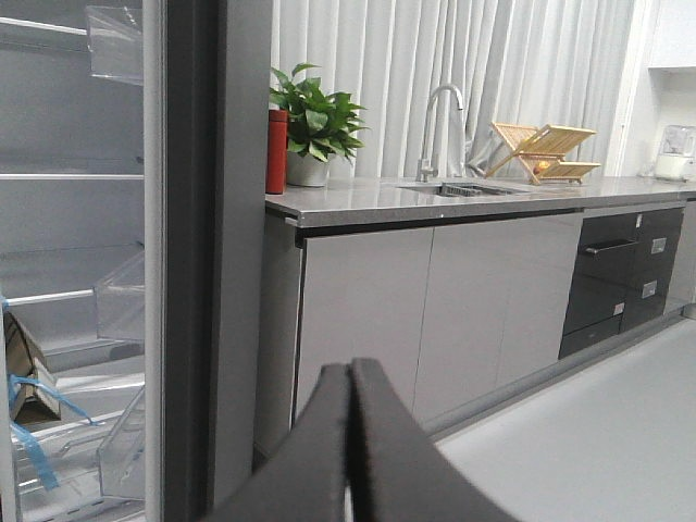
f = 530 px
How far away does the point at [345, 260] sit from the point where this was shot? Round it.
1.3 metres
What's the range from the camera to the point at [551, 413]? Round it.
2.0 metres
Depth estimate for the point at [349, 491], please. Round it.
0.1 metres
What distance separates the point at [531, 424] from the camera? Round it.
1.9 metres
Depth to the point at [501, 454], please. Round it.
1.8 metres
